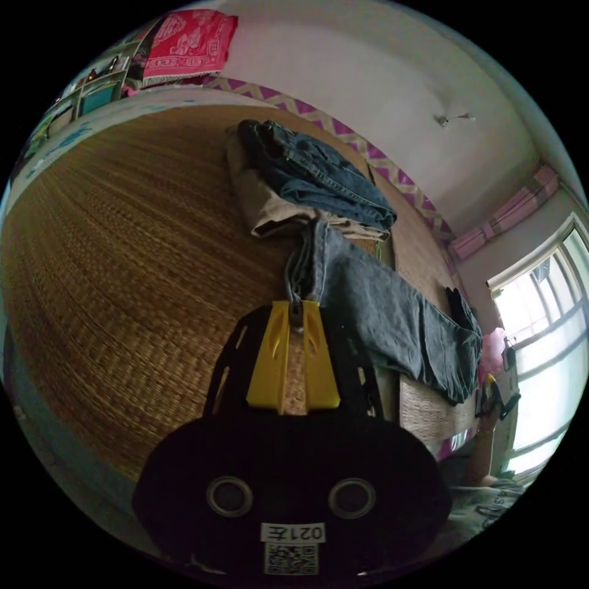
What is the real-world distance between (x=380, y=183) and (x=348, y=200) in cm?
122.6

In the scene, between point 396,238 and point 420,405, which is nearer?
point 420,405

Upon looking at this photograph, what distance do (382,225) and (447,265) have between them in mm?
1544

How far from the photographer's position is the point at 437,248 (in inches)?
52.56

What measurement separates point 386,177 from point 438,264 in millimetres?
1306

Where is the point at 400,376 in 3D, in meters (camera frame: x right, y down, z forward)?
(0.248, 0.181, 0.347)

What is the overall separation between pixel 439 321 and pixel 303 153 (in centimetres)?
78.6

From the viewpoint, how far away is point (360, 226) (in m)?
0.427

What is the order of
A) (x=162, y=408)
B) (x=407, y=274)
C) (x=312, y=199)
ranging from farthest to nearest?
1. (x=407, y=274)
2. (x=312, y=199)
3. (x=162, y=408)

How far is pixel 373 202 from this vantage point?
0.386m

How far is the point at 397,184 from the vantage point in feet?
5.278

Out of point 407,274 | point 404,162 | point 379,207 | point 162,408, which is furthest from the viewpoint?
point 404,162

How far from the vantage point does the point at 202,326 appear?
196mm

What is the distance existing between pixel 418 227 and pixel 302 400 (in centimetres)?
158.7

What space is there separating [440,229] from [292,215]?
2.710 metres

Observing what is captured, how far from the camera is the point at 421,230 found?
1191 mm

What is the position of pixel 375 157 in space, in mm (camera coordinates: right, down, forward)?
(886, -1609, 1440)

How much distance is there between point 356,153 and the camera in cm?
135.1

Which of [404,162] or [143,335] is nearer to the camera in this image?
[143,335]

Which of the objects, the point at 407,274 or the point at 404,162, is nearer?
the point at 407,274

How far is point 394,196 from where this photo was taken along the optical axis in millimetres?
1193

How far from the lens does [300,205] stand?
285 mm

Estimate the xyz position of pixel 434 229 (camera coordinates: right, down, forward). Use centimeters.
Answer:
(194.5, -100.0, 187.2)
